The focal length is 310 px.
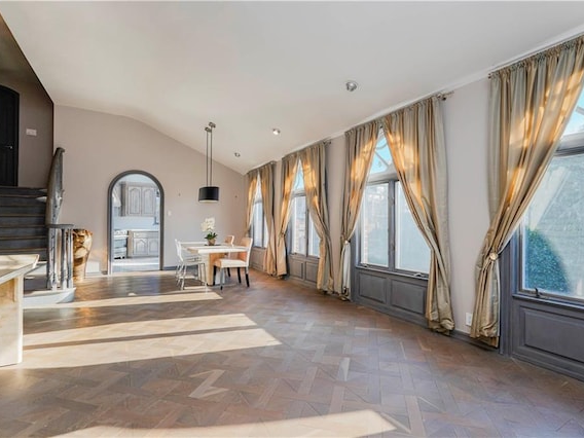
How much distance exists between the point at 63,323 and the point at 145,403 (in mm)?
2414

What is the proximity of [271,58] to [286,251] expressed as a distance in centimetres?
411

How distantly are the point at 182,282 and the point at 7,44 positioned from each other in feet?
17.3

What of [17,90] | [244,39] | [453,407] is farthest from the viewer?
[17,90]

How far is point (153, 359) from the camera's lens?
8.97ft

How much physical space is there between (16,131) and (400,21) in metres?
7.96

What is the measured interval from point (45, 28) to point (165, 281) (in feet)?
14.9

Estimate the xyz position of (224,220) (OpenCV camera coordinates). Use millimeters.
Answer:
(-1929, 47, 8783)

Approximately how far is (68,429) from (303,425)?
1380mm

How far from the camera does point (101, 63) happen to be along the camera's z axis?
4.94 metres

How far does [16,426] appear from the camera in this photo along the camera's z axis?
5.98ft

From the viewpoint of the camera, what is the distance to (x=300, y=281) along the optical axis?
6247 millimetres

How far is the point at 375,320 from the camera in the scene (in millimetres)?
3927

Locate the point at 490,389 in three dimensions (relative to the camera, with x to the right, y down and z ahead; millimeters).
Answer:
(1470, 1259, 2283)

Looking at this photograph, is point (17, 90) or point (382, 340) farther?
point (17, 90)

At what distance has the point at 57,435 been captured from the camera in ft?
5.71

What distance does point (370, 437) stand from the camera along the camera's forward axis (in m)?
1.75

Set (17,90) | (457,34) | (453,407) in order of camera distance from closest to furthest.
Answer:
(453,407), (457,34), (17,90)

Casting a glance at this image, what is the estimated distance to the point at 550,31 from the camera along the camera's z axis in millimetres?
2527

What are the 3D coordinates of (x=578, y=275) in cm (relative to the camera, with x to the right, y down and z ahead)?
(235, 46, 254)

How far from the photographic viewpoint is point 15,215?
4.82m

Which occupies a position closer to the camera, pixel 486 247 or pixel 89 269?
pixel 486 247
